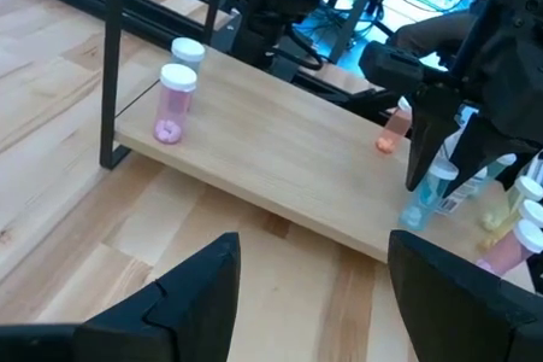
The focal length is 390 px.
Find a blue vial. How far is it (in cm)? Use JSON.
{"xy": [417, 212], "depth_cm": 34.4}
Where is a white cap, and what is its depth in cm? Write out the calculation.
Position in the image: (176, 75)
Opposite edges: (160, 77), (196, 77)
Size in the image = 196 − 160 = 36 px
Real size ≈ 2.6 cm
Distance = focal length × real size ÷ size in the image = 390 × 2.6 ÷ 36 = 28.2 cm
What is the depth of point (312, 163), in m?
0.371
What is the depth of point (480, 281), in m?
0.073
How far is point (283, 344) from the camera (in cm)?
28.4
